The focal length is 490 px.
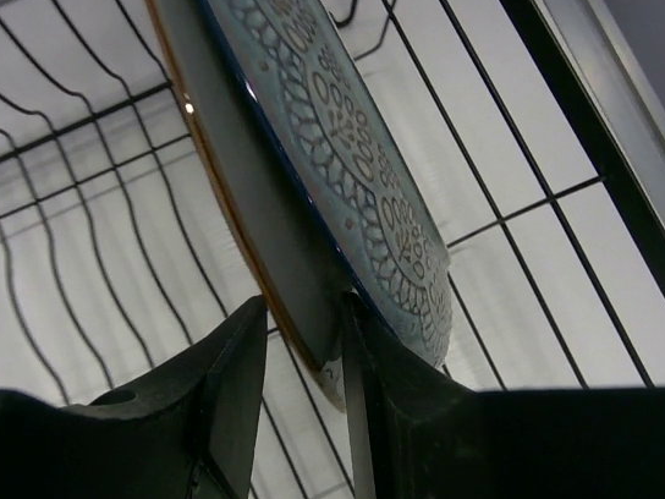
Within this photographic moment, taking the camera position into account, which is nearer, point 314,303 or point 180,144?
point 314,303

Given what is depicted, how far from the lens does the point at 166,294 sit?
30.6cm

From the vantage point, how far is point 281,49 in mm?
124

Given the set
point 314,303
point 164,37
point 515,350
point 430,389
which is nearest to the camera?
point 430,389

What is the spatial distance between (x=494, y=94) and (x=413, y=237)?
0.725 ft

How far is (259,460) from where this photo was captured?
297 millimetres

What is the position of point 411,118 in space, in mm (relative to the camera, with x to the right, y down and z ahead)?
(53, -89, 328)

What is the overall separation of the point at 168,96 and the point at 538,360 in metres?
0.299

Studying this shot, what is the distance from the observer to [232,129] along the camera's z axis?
0.110m

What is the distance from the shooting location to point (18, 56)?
31.9 centimetres

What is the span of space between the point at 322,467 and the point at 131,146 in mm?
240

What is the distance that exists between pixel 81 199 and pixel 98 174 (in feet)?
0.066

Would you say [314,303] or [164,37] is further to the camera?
[314,303]

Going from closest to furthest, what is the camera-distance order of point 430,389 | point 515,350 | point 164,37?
point 430,389
point 164,37
point 515,350

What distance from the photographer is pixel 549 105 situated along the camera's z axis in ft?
1.093

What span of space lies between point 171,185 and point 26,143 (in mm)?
102

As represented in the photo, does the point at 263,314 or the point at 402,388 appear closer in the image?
the point at 402,388

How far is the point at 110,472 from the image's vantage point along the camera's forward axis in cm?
4.9

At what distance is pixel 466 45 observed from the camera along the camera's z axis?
0.333 m

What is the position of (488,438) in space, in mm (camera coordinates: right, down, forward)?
(10, 12, 32)

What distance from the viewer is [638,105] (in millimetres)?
341

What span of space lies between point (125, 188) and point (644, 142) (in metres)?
0.355

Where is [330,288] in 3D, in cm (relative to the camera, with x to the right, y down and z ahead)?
(-0.1, 1.1, 13.4)
